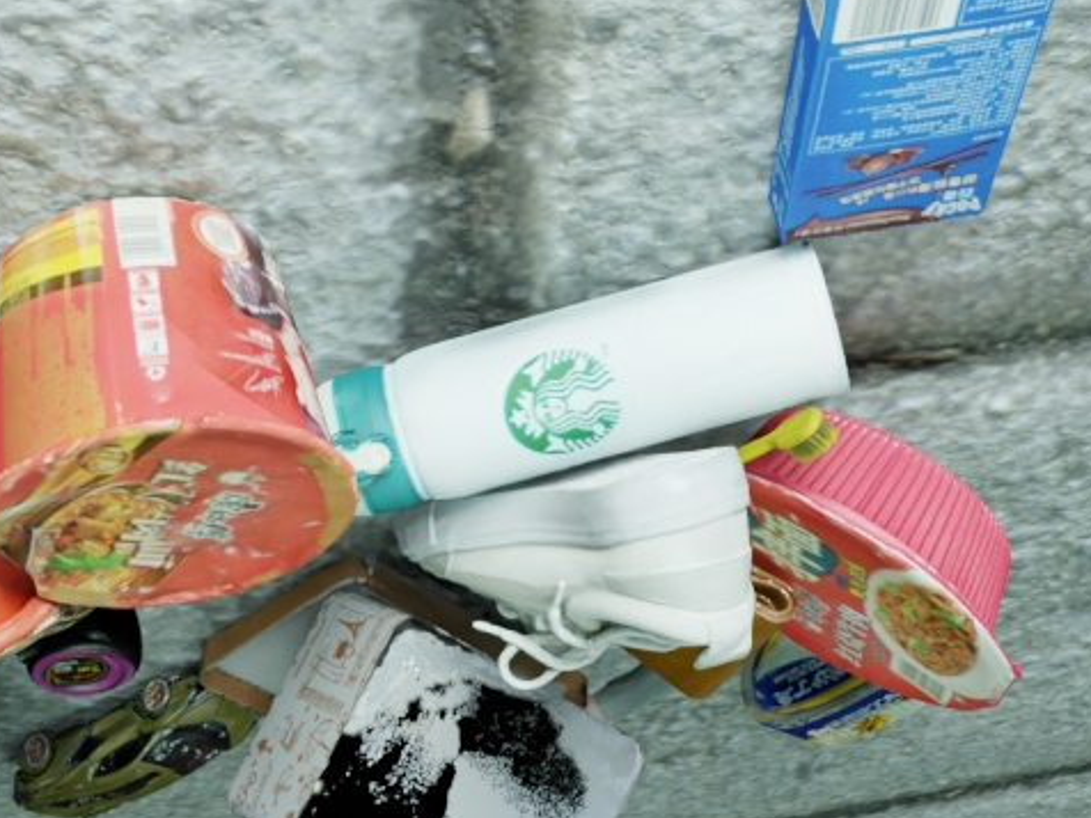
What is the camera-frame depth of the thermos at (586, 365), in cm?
87.2
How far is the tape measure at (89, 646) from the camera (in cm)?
102.0
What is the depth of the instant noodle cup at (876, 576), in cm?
99.2
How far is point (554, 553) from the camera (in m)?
0.865
